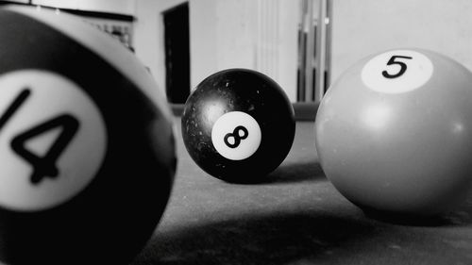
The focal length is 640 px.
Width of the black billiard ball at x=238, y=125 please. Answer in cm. 5 cm.
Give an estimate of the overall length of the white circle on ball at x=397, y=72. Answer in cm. 3 cm.
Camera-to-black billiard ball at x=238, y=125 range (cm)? 29 cm.
